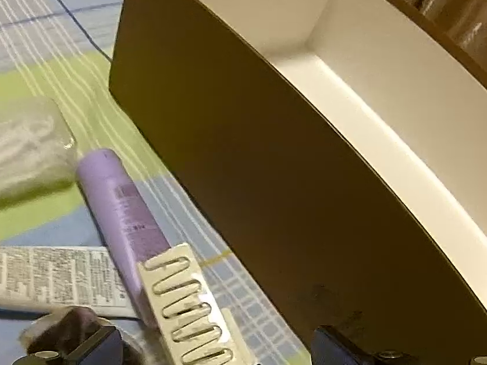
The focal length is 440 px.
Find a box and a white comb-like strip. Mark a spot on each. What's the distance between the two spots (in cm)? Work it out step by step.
Box: pixel (392, 200), depth ~ 16.5 cm
White comb-like strip: pixel (205, 355), depth ~ 18.1 cm
Offset across the image ~ 10.0 cm
Depth offset = 18.1 - 16.5 = 1.6 cm
Distance = sqrt(offset across the image**2 + depth offset**2) = sqrt(10.0**2 + 1.6**2) = 10.1 cm
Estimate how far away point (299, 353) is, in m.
0.246
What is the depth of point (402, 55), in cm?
35.8
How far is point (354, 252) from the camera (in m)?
0.192
